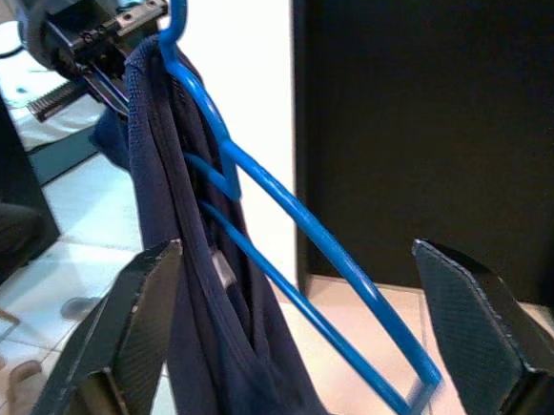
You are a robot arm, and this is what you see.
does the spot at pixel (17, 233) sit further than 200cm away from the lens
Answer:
no
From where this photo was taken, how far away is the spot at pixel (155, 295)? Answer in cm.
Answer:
8.8
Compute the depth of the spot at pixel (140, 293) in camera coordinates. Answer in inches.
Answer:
3.2
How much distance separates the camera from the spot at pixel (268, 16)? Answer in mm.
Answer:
876
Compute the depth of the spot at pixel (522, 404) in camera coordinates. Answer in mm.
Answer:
70
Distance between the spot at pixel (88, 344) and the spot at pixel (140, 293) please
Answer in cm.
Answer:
1.4
